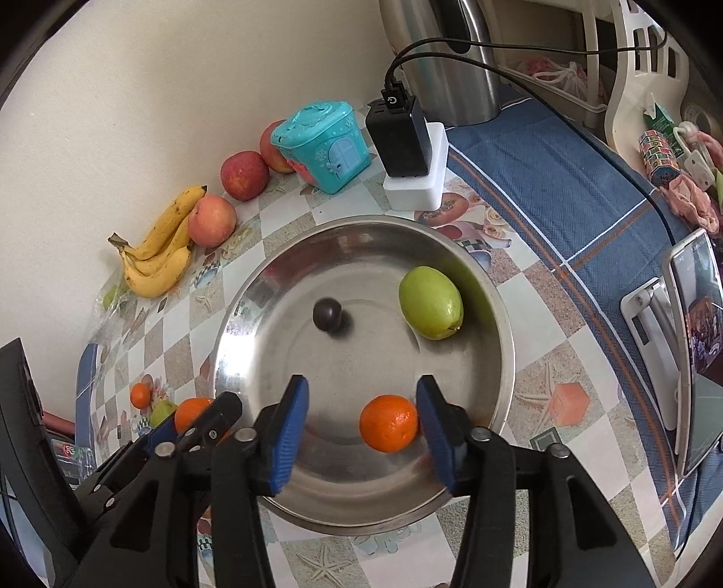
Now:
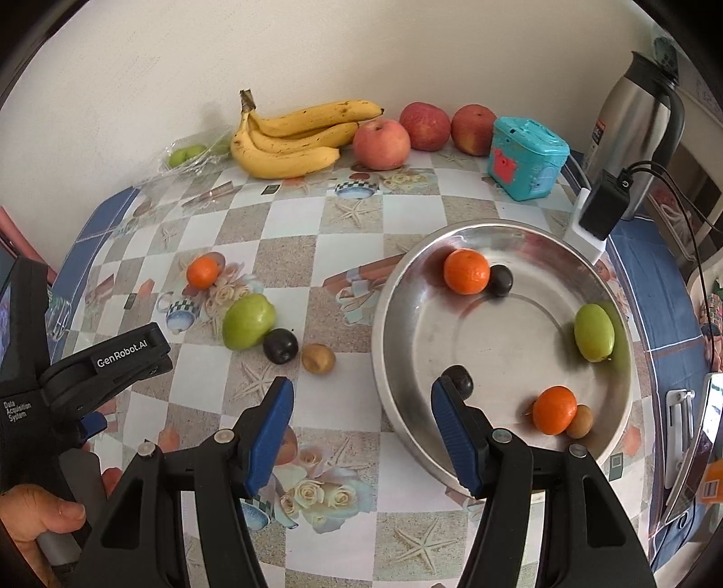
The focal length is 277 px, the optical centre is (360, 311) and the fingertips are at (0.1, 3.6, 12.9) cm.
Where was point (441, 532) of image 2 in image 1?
[332, 555]
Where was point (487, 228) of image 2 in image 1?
[280, 257]
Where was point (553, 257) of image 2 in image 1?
[361, 239]
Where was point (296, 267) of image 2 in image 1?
[184, 365]
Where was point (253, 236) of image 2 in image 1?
[160, 352]
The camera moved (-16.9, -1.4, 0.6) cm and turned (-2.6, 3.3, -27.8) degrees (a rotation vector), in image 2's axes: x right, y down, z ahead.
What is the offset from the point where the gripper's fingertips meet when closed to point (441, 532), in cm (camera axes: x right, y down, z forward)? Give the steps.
Same point in image 1: (332, 555)
Lens distortion: too large to triangulate
Estimated depth ≈ 14.6 cm
Right of the camera ≈ 5.8 cm
Down from the camera ≈ 15.9 cm
Offset = (right, down, depth) - fingertips = (5.8, 15.9, 14.6) - (0.1, 3.6, 12.9) = (5.7, 12.3, 1.7) cm
Between the fingers? no
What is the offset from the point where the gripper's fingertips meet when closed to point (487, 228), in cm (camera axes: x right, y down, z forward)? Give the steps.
Same point in image 1: (280, 257)
Lens distortion: too large to triangulate
Estimated depth ≈ 22.6 cm
Right of the camera ≈ 11.6 cm
Down from the camera ≈ -7.6 cm
Offset = (right, down, depth) - fingertips = (11.6, -7.6, 22.6) - (0.1, 3.6, 12.9) = (11.5, -11.2, 9.7) cm
Between the fingers? no
